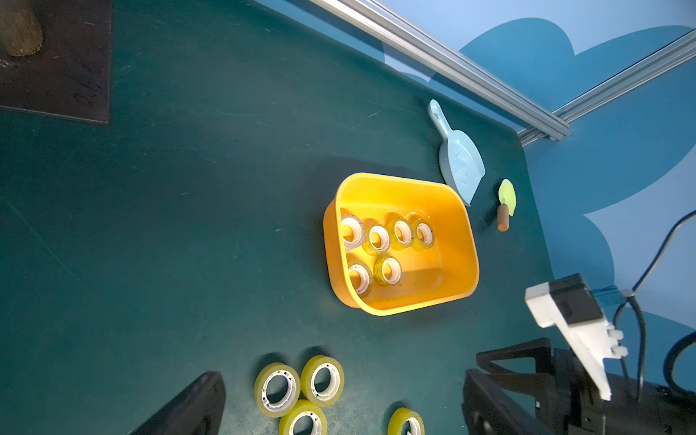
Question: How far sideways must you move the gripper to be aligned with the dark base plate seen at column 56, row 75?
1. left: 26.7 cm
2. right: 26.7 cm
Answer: 1. left: 26.7 cm

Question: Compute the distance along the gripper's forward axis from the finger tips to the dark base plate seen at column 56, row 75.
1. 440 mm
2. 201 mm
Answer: 2. 201 mm

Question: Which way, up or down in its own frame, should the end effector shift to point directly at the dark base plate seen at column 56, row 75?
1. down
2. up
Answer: 2. up

